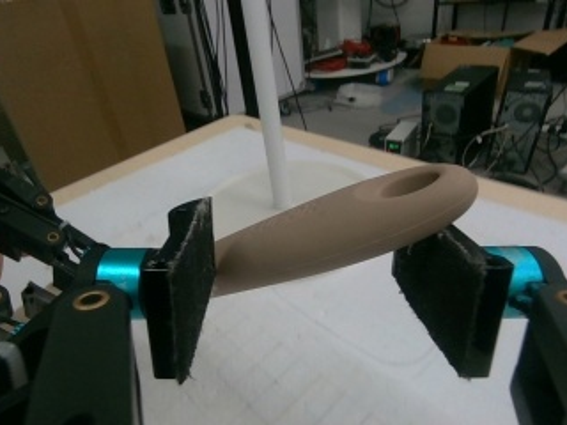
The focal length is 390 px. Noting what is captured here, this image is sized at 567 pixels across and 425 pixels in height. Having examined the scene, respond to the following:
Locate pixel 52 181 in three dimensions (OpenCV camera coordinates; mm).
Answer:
(-1028, -138, 1659)

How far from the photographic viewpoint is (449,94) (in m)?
1.489

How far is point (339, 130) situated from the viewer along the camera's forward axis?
88.28 inches

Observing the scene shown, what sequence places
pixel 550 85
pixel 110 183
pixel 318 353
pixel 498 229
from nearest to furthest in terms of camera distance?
pixel 318 353 < pixel 498 229 < pixel 110 183 < pixel 550 85

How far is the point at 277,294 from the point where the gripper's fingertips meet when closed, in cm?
22.3

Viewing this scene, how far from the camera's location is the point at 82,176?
1718 millimetres

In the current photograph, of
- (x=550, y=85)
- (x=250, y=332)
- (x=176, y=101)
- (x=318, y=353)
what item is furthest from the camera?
(x=176, y=101)

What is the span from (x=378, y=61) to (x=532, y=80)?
141.7 cm

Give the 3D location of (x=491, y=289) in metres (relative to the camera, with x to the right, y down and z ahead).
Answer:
(0.037, 0.014, 0.070)

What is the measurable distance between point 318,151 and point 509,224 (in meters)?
0.260

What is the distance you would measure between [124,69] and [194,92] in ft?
1.987

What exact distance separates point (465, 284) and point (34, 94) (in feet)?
5.965

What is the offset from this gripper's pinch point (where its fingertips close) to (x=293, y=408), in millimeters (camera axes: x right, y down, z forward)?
(2, 118, 131)

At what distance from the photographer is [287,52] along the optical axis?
2415 millimetres

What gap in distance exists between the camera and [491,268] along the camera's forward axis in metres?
0.068

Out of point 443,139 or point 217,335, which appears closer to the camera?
point 217,335

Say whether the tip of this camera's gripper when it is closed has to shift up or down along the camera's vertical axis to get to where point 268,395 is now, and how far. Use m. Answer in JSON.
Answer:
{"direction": "down", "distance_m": 0.114}

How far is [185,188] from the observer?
504mm

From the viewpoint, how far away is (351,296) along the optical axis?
0.315m

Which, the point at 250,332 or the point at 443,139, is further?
the point at 443,139

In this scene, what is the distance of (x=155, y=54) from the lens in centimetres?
174.3

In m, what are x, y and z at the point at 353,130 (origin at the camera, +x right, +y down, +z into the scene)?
(0.396, -0.469, 2.214)

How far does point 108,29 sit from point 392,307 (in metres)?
1.743

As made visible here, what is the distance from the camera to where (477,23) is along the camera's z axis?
9.253ft

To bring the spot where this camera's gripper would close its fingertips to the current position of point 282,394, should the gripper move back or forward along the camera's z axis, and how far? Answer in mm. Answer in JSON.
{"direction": "forward", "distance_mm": 140}

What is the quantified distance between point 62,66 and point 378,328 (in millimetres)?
1705

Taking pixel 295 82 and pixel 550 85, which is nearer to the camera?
pixel 550 85
